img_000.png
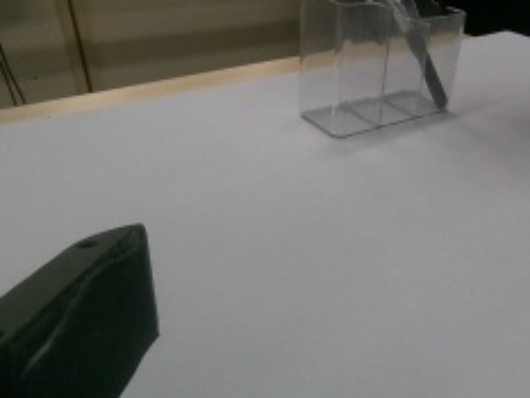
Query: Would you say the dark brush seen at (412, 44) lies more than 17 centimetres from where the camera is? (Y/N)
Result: Y
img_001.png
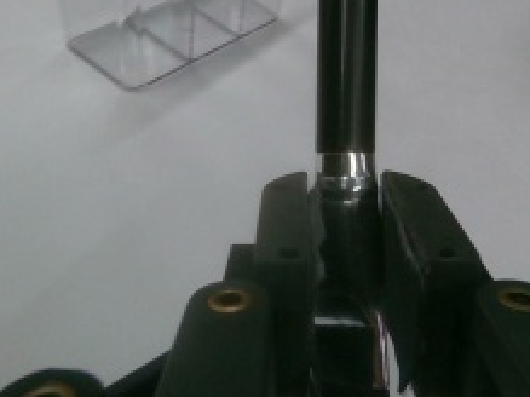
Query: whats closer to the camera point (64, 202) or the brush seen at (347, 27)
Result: The brush seen at (347, 27)
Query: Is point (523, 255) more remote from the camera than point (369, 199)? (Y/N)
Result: Y
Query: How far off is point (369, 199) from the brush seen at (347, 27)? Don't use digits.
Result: Three centimetres
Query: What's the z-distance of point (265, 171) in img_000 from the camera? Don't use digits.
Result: Thirty-four centimetres
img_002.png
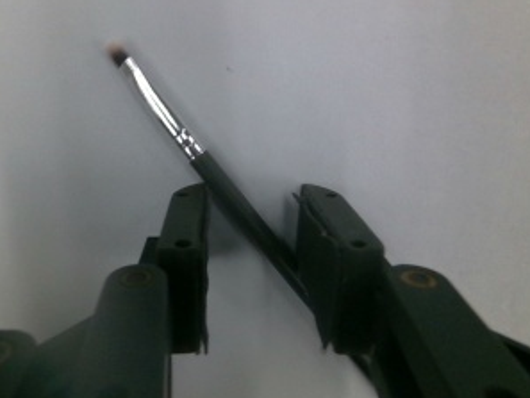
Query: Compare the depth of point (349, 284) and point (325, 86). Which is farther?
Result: Point (325, 86)
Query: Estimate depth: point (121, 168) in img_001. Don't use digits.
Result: Twenty-five centimetres
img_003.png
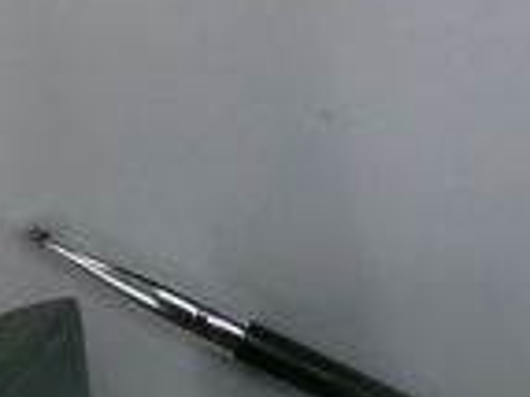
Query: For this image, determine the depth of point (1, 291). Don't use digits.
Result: Thirteen centimetres
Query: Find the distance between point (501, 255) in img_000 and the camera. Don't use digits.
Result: Twenty-six centimetres
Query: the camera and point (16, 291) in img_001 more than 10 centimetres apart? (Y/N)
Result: Y
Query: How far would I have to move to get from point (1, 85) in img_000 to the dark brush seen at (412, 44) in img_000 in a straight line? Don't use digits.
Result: One hundred twenty-nine centimetres
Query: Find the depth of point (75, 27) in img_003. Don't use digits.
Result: Thirteen centimetres
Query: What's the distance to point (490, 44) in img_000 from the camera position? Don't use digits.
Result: Sixty-one centimetres
